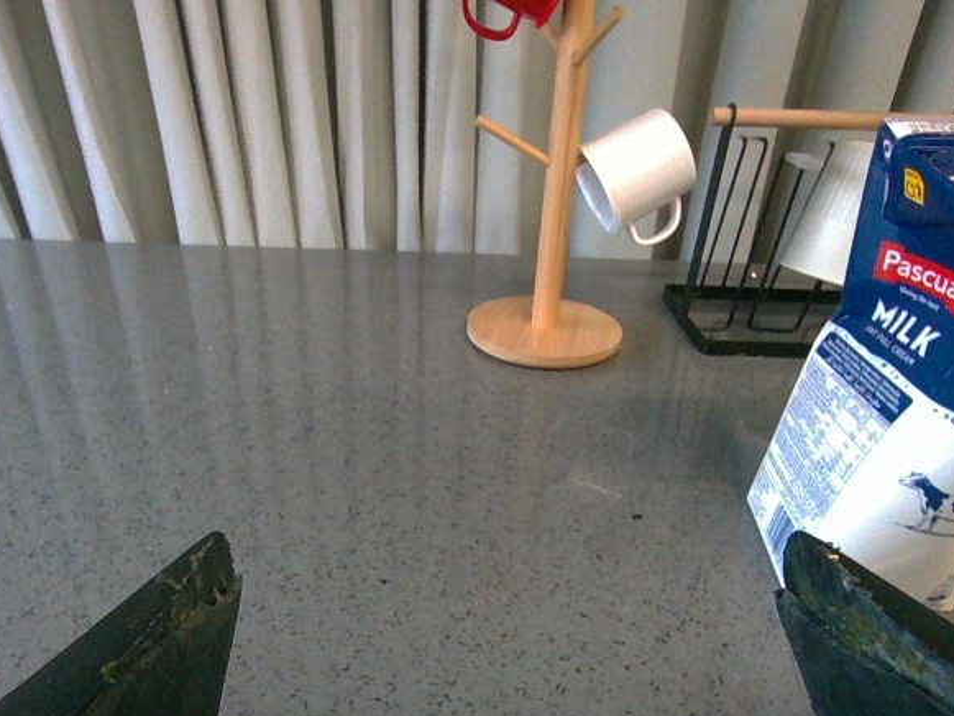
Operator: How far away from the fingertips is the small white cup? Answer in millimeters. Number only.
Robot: 416
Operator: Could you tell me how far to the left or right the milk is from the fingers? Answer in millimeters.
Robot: 172 to the right
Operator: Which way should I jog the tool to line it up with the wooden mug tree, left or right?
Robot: right
